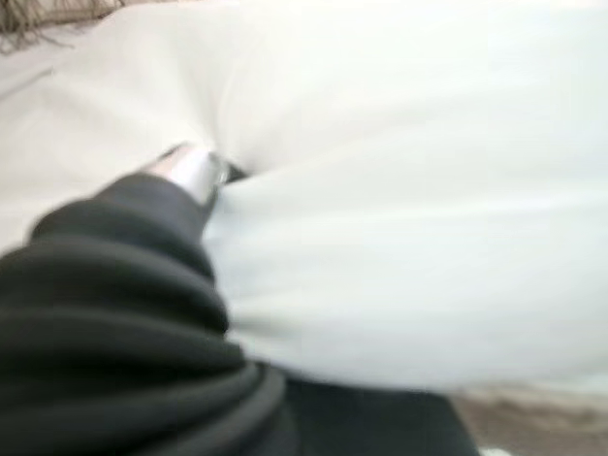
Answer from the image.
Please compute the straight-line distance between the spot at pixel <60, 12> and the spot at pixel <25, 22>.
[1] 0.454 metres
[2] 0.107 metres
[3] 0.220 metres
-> [2]
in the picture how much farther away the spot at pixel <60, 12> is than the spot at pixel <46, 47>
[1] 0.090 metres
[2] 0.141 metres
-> [1]
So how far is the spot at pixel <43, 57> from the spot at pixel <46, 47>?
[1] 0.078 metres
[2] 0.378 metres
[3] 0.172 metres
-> [1]
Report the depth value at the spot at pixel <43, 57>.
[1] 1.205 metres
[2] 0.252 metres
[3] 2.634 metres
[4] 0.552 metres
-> [4]
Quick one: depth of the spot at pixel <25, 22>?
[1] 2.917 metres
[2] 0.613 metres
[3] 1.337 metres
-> [2]
